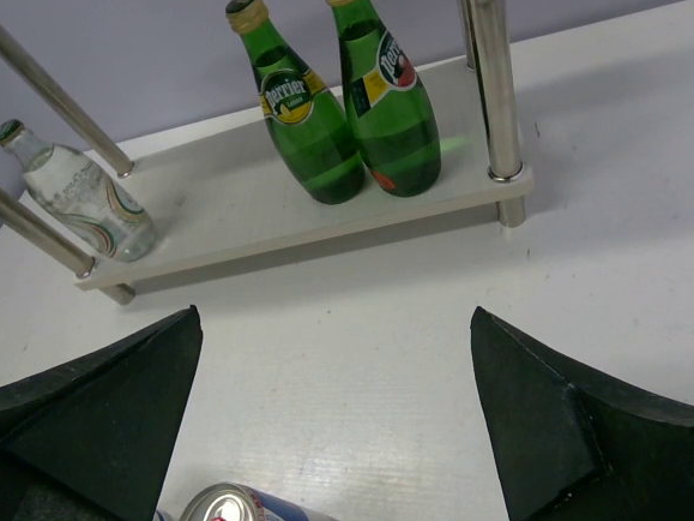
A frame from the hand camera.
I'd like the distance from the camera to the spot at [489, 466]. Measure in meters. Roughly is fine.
0.34
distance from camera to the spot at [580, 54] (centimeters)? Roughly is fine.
54
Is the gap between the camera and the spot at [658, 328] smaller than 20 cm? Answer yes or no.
No
